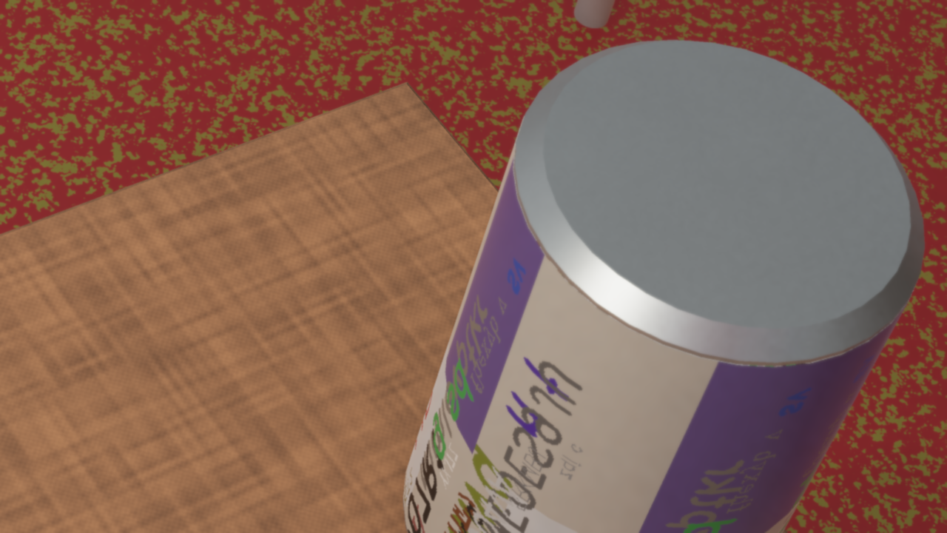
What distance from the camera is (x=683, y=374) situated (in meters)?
0.420

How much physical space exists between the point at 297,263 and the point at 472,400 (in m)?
0.099

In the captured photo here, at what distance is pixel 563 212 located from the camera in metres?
0.423

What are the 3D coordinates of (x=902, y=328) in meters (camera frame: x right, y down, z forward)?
(0.317, 0.046, 1.865)

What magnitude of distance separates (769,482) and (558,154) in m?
0.071

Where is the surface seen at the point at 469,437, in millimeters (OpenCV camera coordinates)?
(-1, 31, 466)

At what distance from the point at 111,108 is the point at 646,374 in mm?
1452

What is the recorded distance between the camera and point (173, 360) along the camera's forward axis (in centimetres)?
52.5

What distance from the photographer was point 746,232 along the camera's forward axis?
429 mm

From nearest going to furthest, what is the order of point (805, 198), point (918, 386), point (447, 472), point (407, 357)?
point (805, 198), point (447, 472), point (407, 357), point (918, 386)

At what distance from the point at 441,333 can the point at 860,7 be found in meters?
1.592

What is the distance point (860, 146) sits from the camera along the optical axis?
449 mm

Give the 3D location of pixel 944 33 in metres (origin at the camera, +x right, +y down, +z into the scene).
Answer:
(0.389, -0.192, 2.086)

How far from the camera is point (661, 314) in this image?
41.5 centimetres

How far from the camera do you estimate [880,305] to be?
42.7 centimetres

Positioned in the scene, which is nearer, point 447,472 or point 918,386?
point 447,472

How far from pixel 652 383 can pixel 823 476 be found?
1359mm

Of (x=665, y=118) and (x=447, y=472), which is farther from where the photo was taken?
(x=447, y=472)

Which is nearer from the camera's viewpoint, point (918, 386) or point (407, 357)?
point (407, 357)

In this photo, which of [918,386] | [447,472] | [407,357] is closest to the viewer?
[447,472]

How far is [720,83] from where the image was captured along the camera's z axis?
451 millimetres

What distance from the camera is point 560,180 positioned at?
0.428 m

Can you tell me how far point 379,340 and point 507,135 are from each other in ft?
4.499
